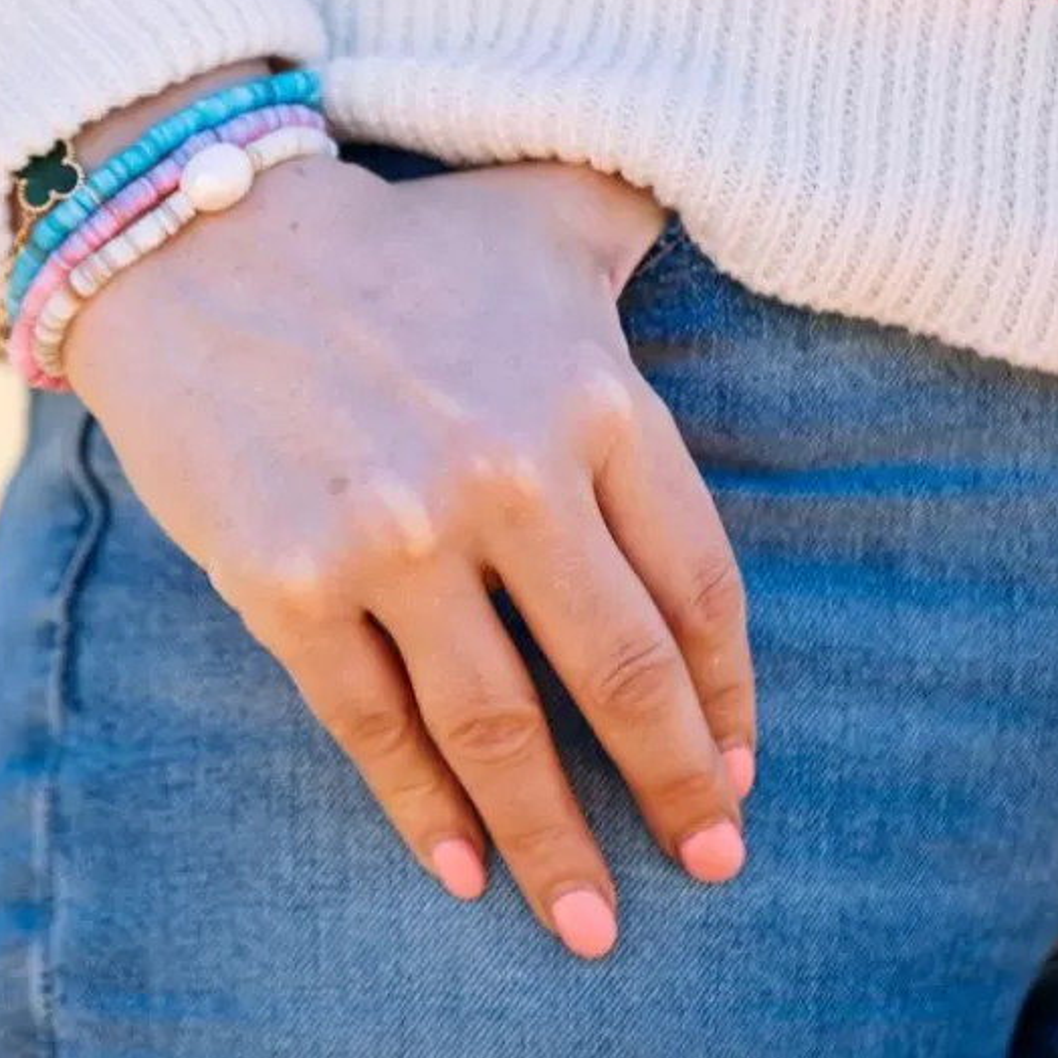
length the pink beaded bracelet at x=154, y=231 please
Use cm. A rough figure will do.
7 centimetres.

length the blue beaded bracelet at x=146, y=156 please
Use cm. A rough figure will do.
7 centimetres.

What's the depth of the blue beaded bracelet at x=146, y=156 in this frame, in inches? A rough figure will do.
32 inches.

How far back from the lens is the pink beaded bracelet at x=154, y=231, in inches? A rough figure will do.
32 inches.

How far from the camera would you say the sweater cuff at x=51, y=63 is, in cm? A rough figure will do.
82 centimetres.

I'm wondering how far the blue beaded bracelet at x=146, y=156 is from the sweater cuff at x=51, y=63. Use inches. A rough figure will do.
1 inch.

